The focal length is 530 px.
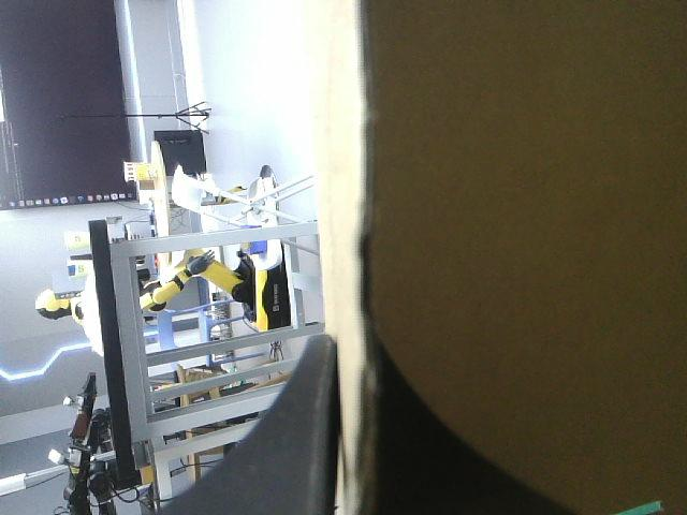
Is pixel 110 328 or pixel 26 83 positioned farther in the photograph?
pixel 26 83

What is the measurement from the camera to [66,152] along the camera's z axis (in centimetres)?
441.2

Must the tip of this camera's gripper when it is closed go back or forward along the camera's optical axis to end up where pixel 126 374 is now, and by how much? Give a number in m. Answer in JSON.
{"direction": "forward", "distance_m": 1.498}

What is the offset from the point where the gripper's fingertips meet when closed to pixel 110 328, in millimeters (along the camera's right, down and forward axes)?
(-652, 246, 1397)

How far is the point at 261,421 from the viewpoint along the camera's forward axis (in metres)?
0.08

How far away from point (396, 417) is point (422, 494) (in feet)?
0.06

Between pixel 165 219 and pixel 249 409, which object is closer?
pixel 249 409

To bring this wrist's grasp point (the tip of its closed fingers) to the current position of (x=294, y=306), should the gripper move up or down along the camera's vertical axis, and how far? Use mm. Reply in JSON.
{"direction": "down", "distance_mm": 412}

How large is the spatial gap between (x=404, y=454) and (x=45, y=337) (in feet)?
16.11

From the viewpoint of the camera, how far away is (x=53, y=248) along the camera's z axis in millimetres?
4340

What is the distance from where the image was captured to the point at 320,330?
305.0 cm

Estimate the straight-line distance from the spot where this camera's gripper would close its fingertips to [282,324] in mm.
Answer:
3359

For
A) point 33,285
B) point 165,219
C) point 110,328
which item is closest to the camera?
point 110,328

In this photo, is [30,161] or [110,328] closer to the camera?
[110,328]

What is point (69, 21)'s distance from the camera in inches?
175.55

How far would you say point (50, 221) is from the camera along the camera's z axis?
14.249 feet

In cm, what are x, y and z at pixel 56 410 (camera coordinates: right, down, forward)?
(-225.6, 143.3, 427.8)

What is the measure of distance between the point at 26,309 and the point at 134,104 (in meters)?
1.91

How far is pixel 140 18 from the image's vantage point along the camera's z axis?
471.0 cm

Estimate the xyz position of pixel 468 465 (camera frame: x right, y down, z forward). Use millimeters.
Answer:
(16, 30, 68)

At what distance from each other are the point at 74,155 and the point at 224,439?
11.064ft

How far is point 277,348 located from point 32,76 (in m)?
2.99

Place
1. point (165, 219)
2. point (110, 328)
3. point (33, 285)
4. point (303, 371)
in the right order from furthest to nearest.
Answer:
point (33, 285), point (165, 219), point (110, 328), point (303, 371)

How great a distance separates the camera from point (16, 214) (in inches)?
166.87

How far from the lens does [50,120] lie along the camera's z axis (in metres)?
4.37

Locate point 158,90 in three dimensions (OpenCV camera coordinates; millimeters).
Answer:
(-1616, -1257, 4770)

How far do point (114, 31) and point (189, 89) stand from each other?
753 millimetres
